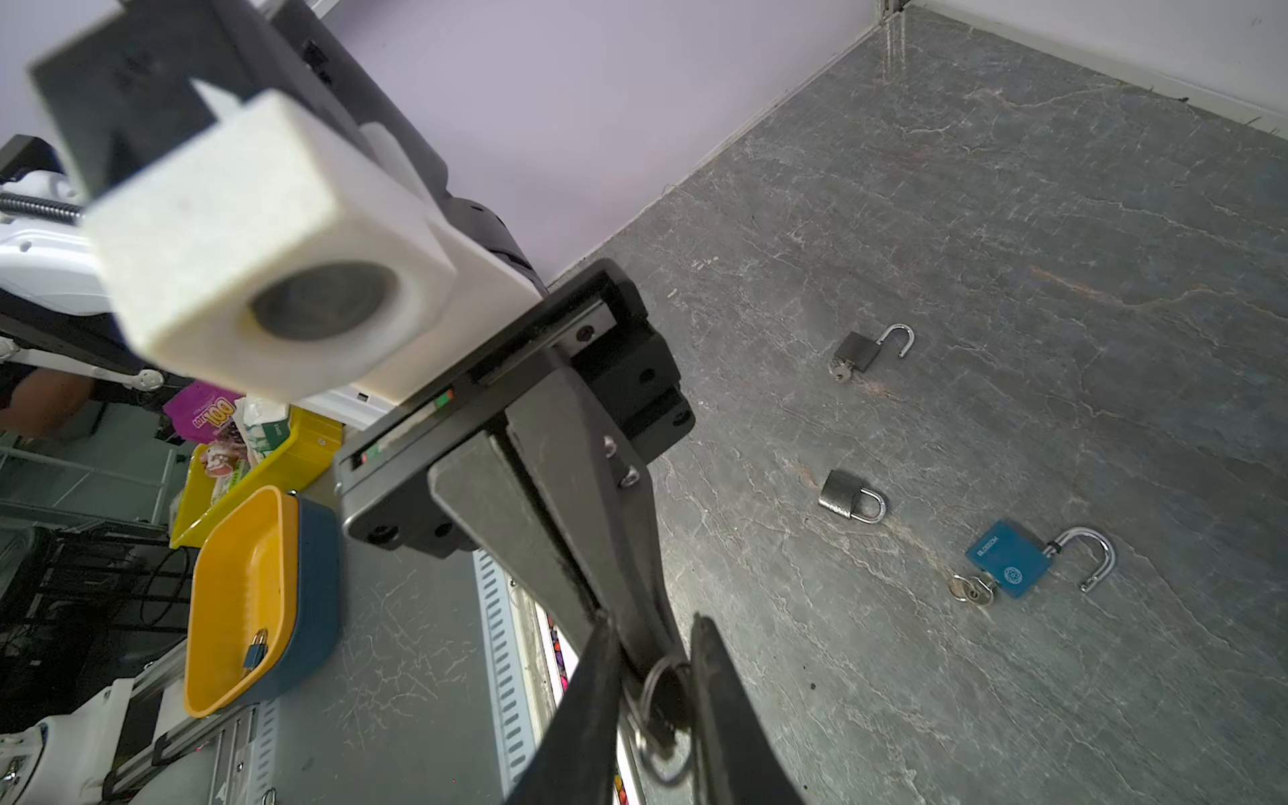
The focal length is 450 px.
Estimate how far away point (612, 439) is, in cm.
13.0
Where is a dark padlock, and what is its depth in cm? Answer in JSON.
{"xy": [867, 349], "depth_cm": 43.6}
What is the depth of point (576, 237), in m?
0.702
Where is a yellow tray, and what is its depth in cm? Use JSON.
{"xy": [243, 598], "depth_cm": 64.8}
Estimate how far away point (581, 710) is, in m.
0.070
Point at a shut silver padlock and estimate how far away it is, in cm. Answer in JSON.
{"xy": [851, 496], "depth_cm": 38.6}
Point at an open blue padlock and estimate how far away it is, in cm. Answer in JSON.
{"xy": [1011, 563], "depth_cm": 31.9}
